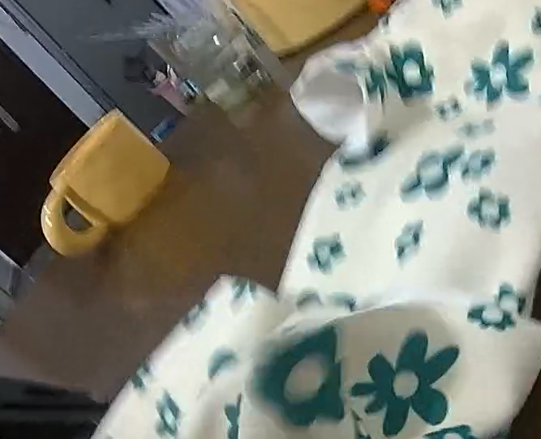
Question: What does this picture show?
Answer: It shows a tilted view of a brown table with a yellow mug and a crumpled cream cloth printed with teal flowers.

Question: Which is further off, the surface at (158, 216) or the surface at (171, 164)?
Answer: the surface at (171, 164)

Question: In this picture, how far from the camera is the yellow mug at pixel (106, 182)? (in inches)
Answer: 21.9 inches

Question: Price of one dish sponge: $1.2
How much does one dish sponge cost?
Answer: One dish sponge costs $1.2.

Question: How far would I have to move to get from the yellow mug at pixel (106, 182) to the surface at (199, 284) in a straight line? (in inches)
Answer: 8.9 inches

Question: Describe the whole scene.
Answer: A yellow mug sits on a dark brown tabletop, beside a cream cloth patterned with teal flowers that fills much of the right and bottom of the view. Behind them are a clear glass container and another yellow object at the top edge. The view is tilted and somewhat blurry.

